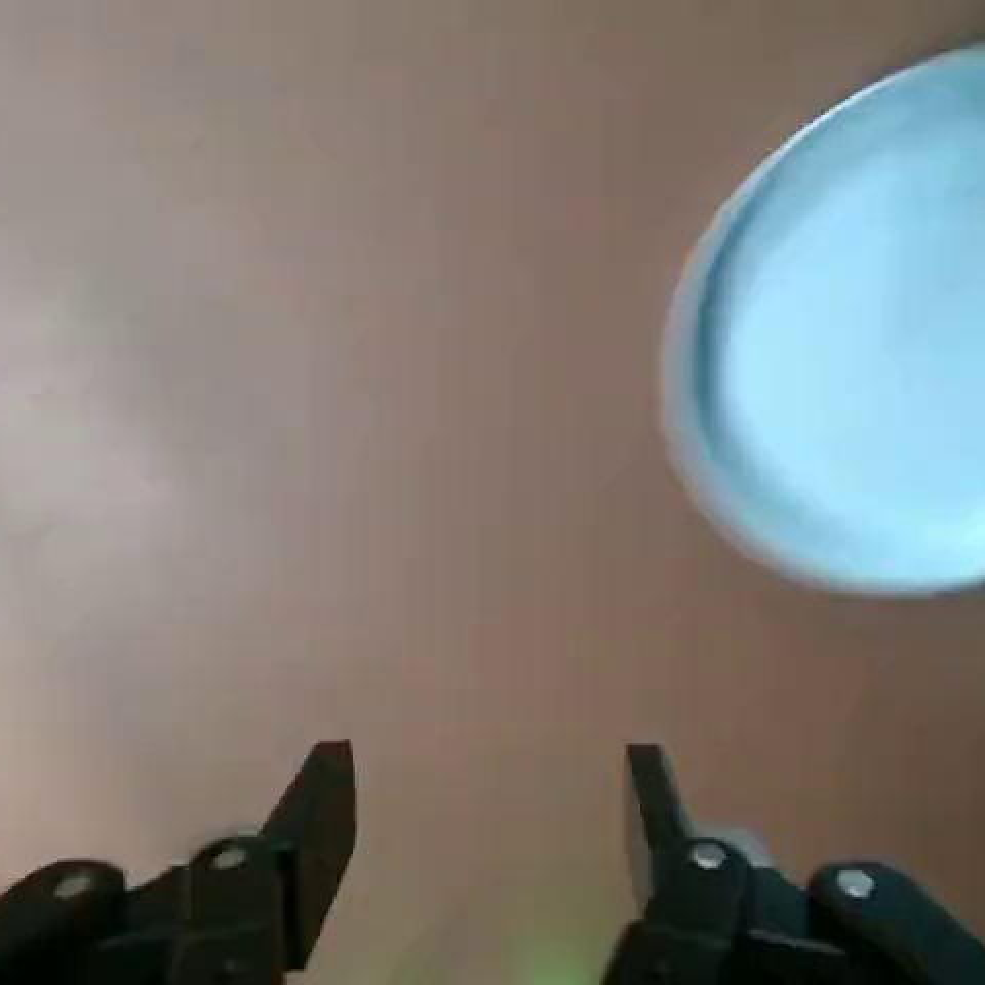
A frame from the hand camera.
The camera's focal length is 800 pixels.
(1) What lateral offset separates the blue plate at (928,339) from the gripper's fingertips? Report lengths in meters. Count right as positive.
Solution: 0.15
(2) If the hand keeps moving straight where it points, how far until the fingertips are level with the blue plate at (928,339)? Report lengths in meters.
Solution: 0.14
